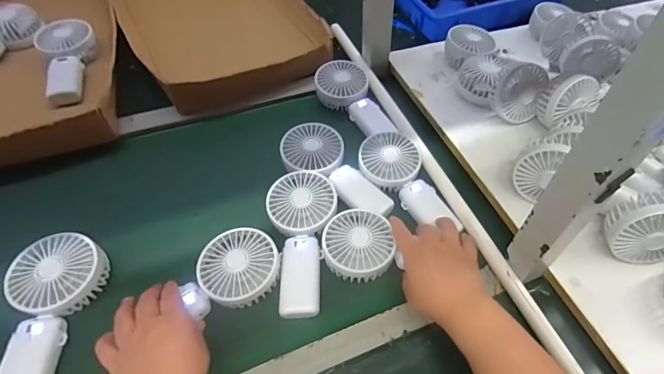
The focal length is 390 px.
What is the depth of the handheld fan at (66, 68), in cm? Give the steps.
Edges: (64, 19), (63, 106)
Real span ≈ 14.7 cm
Span in the image = √((64 − 63)² + (106 − 19)²) = 87 px
Depth = focal length × real span ÷ span in the image = 390 × 14.7 ÷ 87 = 65.9 cm
